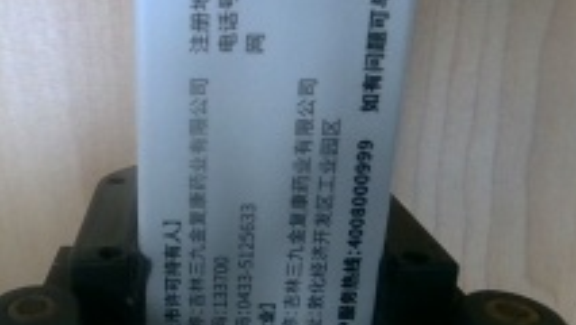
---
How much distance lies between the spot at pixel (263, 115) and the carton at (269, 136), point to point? Approx. 0.3cm.
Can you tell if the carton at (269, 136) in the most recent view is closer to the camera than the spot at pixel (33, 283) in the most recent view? Yes.
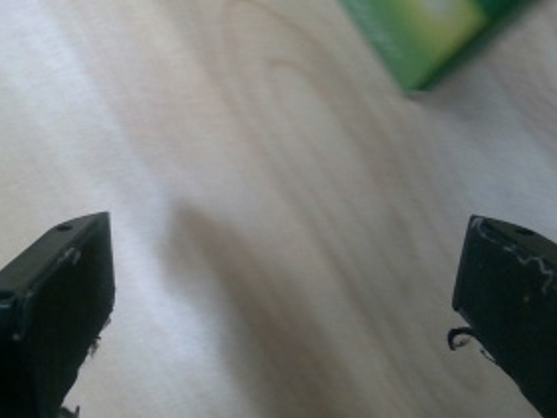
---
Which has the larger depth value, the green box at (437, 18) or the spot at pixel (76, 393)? The spot at pixel (76, 393).
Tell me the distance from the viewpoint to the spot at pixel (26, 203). Approx. 12.3cm.
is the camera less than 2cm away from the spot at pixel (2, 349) No.
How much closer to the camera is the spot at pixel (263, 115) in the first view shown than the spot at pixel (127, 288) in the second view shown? 5.1cm.
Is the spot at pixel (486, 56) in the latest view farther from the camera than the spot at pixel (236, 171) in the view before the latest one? Yes.
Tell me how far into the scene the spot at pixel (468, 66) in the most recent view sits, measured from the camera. Approx. 12.0cm.
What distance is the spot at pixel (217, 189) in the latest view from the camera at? Approx. 12.1cm.
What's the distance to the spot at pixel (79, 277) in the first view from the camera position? Approx. 7.3cm.
